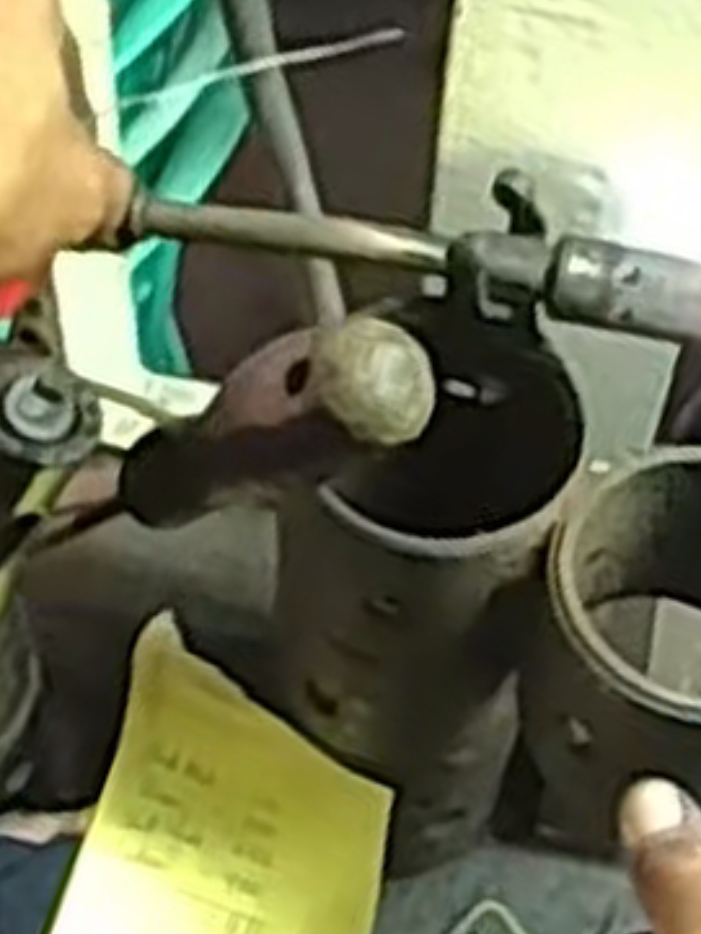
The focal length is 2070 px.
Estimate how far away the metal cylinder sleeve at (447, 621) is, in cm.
67.3
